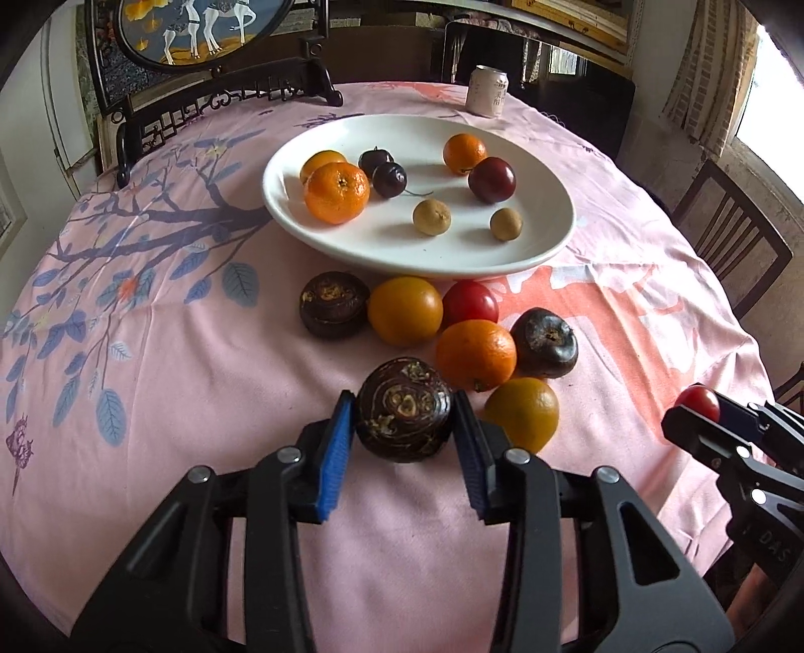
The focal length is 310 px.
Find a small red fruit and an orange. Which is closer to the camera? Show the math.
Small red fruit: at (467, 300), depth ≈ 15.7 cm
Orange: at (476, 352), depth ≈ 13.4 cm
Compare the depths: 13.4 < 15.7
Closer: orange
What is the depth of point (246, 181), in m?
0.254
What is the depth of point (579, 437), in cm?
14.0
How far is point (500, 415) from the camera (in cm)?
12.3
